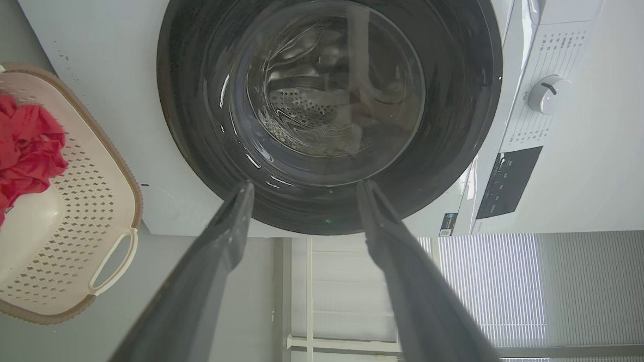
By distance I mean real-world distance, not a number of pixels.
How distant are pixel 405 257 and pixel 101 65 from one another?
0.56 meters

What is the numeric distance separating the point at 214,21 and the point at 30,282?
47.2 centimetres

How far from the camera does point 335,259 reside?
196.8cm

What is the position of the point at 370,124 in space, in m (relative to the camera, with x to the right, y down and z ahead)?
(0.085, -0.102, 0.482)

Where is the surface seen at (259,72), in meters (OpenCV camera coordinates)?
(-0.108, -0.187, 0.448)

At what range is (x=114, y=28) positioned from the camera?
37.4 cm

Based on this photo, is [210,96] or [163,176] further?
[163,176]

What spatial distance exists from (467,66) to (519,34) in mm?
88

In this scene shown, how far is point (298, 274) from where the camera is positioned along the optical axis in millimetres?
1987

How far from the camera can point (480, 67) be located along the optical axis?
36.2 cm

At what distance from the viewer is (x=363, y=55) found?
0.41 meters

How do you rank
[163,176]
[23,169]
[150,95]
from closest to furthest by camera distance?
[23,169] < [150,95] < [163,176]

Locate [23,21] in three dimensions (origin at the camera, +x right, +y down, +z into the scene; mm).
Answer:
(-490, -263, 380)

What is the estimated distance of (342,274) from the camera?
1.91m

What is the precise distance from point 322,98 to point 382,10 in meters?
0.17

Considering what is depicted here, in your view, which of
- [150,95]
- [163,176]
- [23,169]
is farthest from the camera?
[163,176]

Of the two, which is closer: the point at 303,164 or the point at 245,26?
the point at 245,26

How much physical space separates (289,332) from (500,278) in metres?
1.37

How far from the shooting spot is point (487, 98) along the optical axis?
14.94 inches

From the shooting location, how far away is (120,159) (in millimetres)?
423

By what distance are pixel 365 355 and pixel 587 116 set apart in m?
1.75

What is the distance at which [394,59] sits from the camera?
404 mm

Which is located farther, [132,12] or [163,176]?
[163,176]
